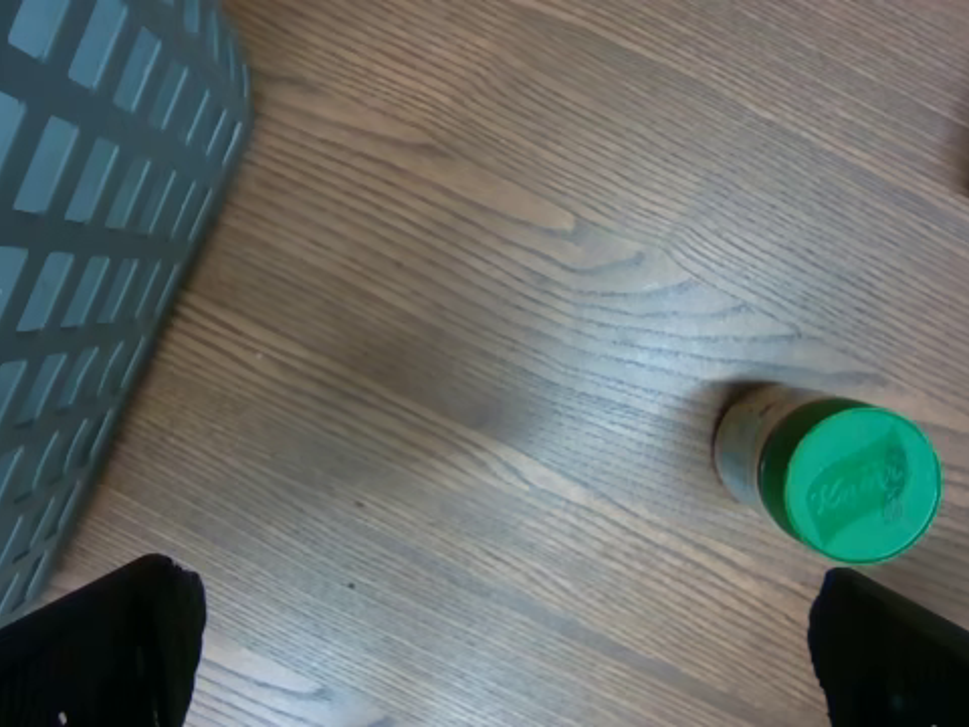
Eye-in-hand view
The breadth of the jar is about 2.4 inches.
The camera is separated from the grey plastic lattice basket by 6.4 inches.
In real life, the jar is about 3.9 inches long.
